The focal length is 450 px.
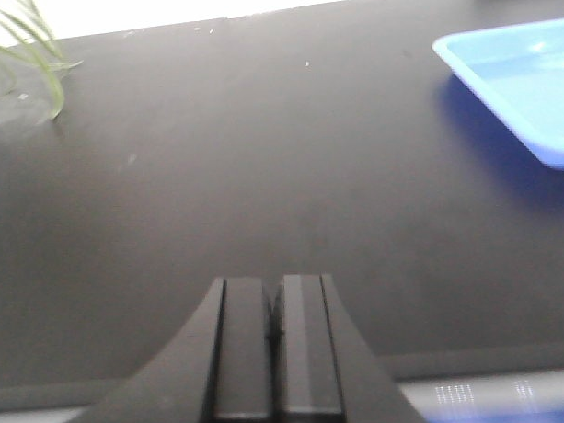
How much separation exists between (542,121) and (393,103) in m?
0.135

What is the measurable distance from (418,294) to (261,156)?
7.99 inches

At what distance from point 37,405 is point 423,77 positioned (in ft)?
1.524

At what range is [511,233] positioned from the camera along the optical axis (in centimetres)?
30.2

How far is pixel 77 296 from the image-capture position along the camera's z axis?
0.307 meters

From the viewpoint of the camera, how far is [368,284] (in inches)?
11.14

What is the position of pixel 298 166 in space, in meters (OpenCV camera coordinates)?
(0.015, -0.039, 0.398)

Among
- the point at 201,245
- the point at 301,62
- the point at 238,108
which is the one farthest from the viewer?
the point at 301,62

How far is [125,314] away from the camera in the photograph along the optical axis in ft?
0.951

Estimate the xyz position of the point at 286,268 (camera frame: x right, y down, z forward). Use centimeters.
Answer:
(0.3, 3.8, 30.3)

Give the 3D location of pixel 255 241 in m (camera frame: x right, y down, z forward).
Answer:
(-0.019, 0.022, 0.328)

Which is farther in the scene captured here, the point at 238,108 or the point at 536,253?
the point at 238,108

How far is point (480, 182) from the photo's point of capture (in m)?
0.347

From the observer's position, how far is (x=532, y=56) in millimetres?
509

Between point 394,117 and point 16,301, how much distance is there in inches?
14.04

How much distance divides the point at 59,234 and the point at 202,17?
590 millimetres

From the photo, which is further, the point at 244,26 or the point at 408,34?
the point at 244,26

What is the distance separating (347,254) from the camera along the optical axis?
305 millimetres

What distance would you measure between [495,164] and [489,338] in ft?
0.551

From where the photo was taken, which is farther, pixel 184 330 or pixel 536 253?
pixel 536 253

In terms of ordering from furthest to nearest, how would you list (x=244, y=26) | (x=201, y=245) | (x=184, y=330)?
(x=244, y=26) → (x=201, y=245) → (x=184, y=330)

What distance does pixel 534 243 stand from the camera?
0.963 feet

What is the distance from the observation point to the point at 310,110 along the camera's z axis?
480 millimetres
